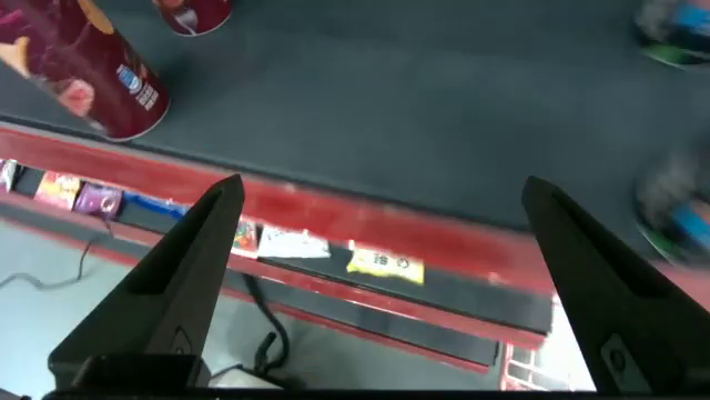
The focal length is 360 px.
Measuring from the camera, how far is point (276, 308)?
106.9 cm

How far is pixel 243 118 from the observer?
280mm

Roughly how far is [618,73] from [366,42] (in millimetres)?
188

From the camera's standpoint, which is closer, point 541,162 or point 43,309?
point 541,162

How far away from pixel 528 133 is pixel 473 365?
0.863 metres

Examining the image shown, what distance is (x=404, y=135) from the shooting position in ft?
0.839

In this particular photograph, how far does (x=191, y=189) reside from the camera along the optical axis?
0.926 ft

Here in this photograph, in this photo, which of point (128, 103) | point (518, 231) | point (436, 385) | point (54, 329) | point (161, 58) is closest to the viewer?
point (518, 231)

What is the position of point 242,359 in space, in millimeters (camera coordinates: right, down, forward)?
(-323, 468, 1084)

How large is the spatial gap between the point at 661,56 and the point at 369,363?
966mm

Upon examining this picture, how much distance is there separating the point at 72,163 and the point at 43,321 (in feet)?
4.279

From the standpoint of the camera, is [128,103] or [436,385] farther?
[436,385]

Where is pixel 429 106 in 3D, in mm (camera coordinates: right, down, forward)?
(58, -70, 264)

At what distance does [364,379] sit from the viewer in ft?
3.326

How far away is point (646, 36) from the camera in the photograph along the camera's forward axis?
26.1 centimetres

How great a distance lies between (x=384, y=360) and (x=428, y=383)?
133mm

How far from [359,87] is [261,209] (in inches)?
4.71

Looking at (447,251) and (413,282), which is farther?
(413,282)

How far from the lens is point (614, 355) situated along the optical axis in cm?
7.9

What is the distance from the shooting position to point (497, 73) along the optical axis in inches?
10.60

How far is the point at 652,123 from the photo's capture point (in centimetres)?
23.7

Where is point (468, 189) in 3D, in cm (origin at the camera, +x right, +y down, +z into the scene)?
(7.5, -0.8, 23.2)

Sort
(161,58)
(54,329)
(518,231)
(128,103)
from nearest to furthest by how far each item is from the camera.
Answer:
(518,231)
(128,103)
(161,58)
(54,329)
